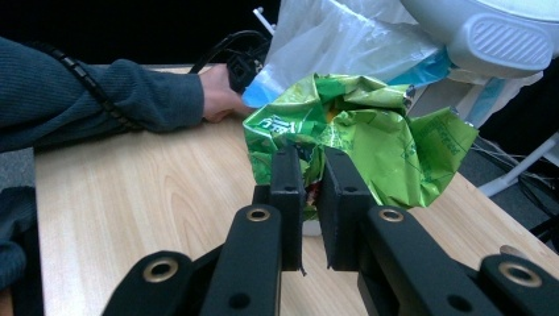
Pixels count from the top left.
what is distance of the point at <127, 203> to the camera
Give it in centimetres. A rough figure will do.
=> It's 31 cm away.
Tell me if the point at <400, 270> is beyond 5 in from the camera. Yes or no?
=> No.
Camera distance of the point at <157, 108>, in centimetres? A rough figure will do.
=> I'd say 36 cm.
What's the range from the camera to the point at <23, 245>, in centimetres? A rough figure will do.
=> Its depth is about 28 cm.
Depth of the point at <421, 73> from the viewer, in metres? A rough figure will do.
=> Its depth is about 0.17 m.
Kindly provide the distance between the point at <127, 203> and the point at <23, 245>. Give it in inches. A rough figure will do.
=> Around 4 in, point to point.
